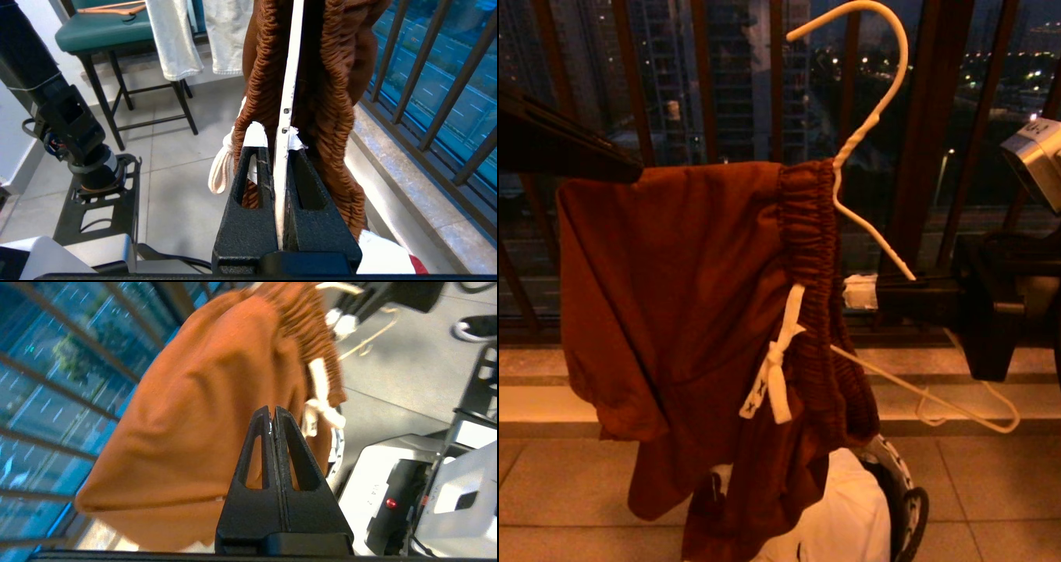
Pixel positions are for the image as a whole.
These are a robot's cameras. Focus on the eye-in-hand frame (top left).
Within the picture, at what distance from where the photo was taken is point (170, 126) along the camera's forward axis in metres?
1.449

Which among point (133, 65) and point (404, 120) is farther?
point (133, 65)

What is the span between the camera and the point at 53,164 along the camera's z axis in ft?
4.143

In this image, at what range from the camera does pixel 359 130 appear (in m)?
0.919

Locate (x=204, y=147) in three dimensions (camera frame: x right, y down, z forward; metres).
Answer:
(-0.237, 0.036, 1.307)

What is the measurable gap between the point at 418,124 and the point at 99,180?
2.937 feet

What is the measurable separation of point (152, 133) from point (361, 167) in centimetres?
109.6

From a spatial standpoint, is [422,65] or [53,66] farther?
[422,65]

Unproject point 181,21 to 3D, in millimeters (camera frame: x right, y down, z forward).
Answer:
(-240, -426, 885)

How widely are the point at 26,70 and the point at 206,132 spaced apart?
1038mm

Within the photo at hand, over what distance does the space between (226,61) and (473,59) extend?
0.763m

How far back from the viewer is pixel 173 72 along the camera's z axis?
0.985m

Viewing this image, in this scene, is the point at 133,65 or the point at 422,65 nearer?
the point at 422,65

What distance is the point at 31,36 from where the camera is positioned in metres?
0.354

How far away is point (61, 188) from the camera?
1148 mm

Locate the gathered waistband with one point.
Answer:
(337, 78)

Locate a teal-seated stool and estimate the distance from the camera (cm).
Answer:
[104, 35], 93.1 cm

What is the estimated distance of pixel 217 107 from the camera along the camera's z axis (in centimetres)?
155.0

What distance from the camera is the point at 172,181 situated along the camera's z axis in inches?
45.78
